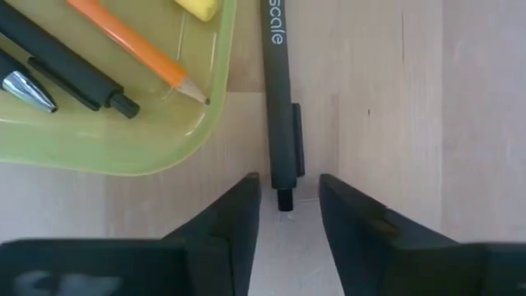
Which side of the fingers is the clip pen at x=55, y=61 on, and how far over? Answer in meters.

Around 0.080 m left.

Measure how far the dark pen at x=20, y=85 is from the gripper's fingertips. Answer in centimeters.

10.1 cm away.

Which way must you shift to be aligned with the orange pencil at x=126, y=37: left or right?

Left, as far as I can tell.

